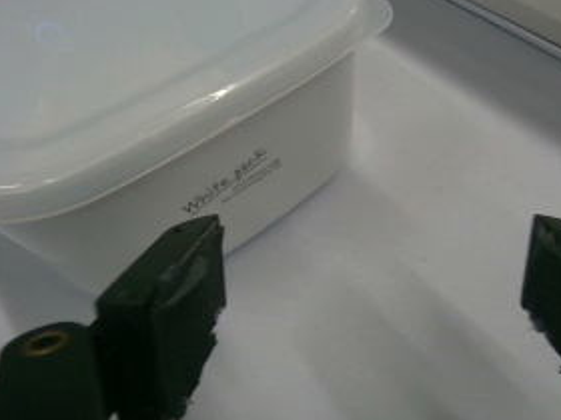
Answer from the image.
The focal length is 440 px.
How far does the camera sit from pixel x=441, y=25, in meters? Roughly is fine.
About 0.20 meters.
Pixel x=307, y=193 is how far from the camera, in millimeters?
About 151 millimeters.
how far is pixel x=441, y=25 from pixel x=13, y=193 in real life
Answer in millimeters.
About 190 millimeters.
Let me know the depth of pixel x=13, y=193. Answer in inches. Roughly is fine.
About 3 inches.
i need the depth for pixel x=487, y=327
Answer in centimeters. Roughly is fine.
About 12 centimeters.
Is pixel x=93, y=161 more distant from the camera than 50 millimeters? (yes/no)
Yes.
